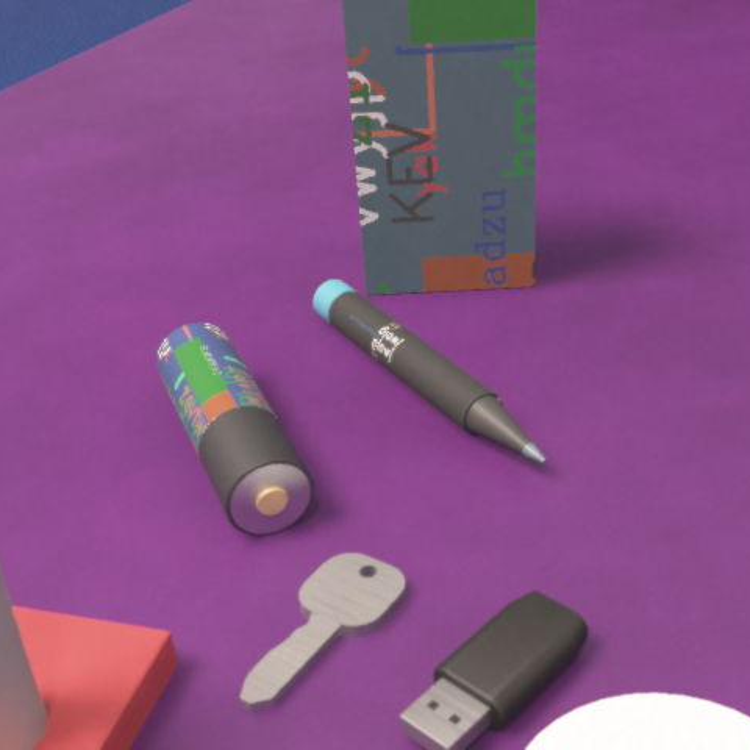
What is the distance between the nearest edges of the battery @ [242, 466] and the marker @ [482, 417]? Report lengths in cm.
3.4 centimeters
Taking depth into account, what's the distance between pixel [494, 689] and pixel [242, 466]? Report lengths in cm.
7.9 centimeters
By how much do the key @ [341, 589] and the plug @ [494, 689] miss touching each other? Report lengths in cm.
2.0 centimeters
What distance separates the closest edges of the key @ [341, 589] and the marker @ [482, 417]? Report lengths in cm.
4.7 centimeters
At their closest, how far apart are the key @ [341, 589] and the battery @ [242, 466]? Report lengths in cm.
1.7 centimeters
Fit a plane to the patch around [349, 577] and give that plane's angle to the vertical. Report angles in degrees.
90 deg
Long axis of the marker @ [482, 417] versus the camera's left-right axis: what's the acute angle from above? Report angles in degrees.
58 deg
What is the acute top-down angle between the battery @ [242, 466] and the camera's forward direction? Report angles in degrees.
19 deg
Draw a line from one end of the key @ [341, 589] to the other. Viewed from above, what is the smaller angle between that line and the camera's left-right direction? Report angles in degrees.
55 deg
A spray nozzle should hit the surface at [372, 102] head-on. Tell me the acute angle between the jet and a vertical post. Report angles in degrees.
90 deg
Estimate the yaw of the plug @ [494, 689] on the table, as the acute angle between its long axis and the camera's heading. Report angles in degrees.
46 deg
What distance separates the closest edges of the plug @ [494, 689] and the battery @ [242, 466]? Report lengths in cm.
5.6 centimeters
